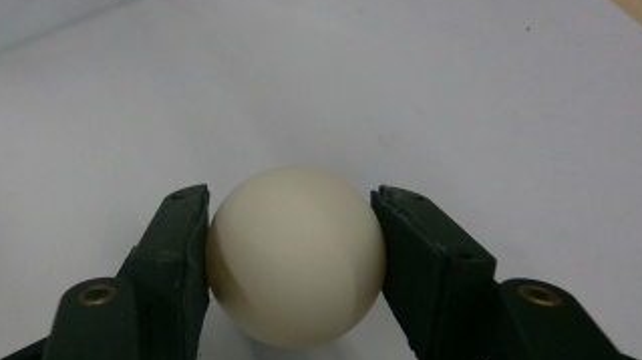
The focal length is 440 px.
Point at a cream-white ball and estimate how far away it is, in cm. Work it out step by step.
Position in the image: (296, 256)
Endpoints: (296, 167), (296, 346)
Size in pixels = 346 - 167 = 179 px
Physical size ~ 3.4 cm
Depth = focal length * physical size / size in pixels = 440 * 3.4 / 179 = 8.4 cm
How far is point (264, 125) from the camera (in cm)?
15.5
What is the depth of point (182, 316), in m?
0.071
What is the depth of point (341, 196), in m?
0.085
